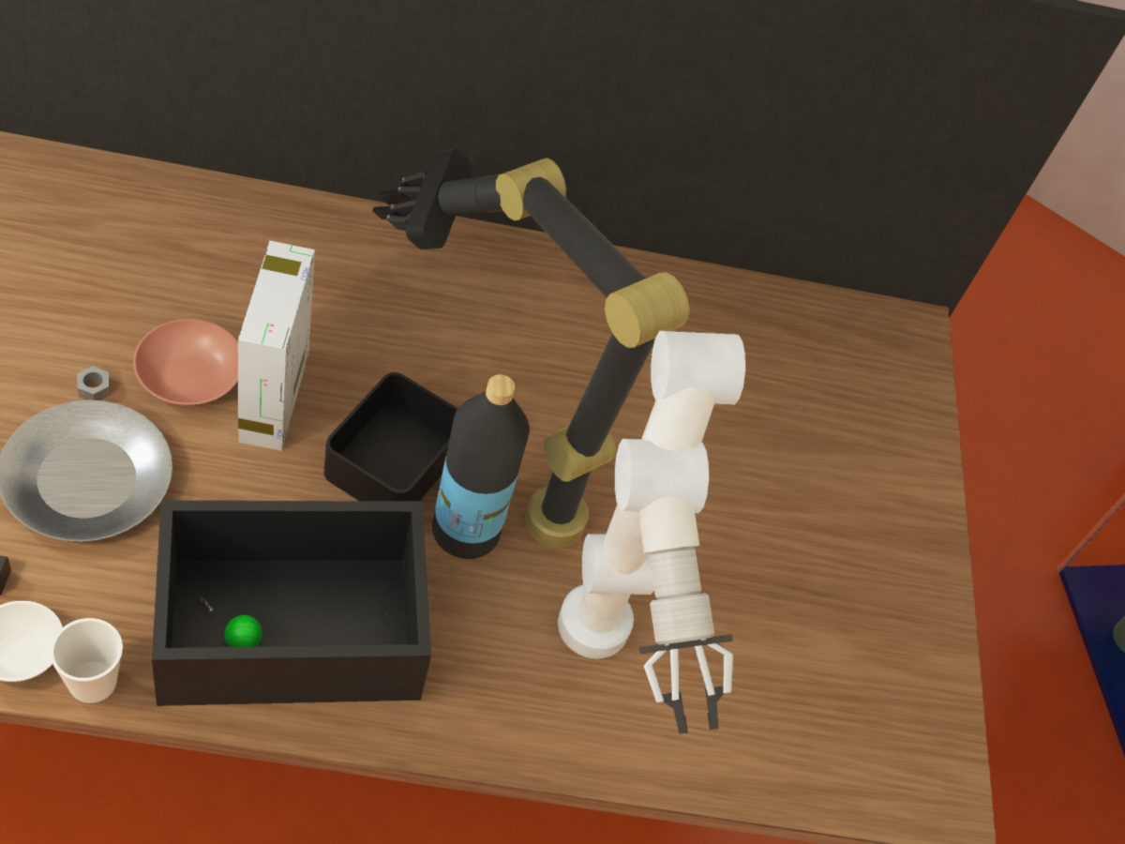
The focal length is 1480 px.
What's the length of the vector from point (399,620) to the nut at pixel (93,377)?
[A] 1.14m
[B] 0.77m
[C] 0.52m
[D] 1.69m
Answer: C
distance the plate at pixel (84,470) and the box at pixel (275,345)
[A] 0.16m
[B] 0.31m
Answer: B
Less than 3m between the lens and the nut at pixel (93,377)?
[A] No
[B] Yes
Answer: B
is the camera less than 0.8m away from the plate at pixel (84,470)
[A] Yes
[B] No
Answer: B
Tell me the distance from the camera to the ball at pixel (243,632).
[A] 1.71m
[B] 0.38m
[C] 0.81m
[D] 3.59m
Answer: A
